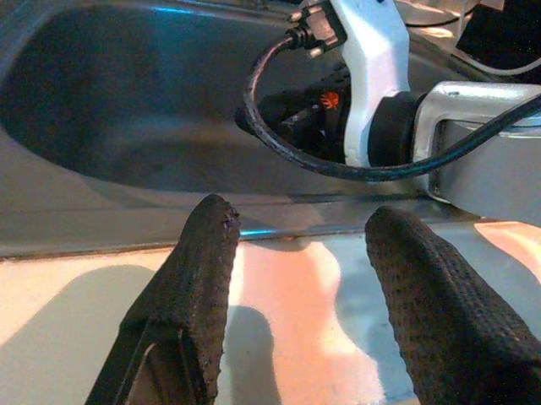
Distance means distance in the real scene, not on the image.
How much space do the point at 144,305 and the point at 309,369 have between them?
7.1 cm

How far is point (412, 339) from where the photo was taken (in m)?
0.07

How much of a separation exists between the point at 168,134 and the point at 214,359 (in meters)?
0.44

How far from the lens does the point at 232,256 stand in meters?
0.09

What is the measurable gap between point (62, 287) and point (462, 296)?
0.11 metres

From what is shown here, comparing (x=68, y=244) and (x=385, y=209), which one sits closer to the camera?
(x=385, y=209)

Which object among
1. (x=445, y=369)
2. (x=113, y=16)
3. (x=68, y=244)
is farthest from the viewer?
(x=113, y=16)

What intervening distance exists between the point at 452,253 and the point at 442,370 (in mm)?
24

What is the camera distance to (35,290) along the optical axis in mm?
108

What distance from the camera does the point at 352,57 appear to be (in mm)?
167

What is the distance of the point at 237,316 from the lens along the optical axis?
0.12 m

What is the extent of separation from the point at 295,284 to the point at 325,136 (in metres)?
0.10

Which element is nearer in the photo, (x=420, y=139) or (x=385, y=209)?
(x=385, y=209)

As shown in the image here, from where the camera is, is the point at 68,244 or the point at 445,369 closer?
the point at 445,369

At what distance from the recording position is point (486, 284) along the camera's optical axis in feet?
0.21

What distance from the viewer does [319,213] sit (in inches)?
6.32

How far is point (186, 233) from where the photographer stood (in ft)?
0.26

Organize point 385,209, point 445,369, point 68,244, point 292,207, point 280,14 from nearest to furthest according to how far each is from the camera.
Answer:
point 445,369 < point 385,209 < point 68,244 < point 292,207 < point 280,14

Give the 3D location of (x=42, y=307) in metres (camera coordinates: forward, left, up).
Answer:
(0.106, 0.071, -0.032)

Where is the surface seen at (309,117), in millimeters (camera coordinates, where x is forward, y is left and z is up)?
(196, -22, 50)

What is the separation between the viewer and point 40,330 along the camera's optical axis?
0.10m

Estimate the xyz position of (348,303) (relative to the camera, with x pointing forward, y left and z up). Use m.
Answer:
(0.132, -0.030, -0.039)
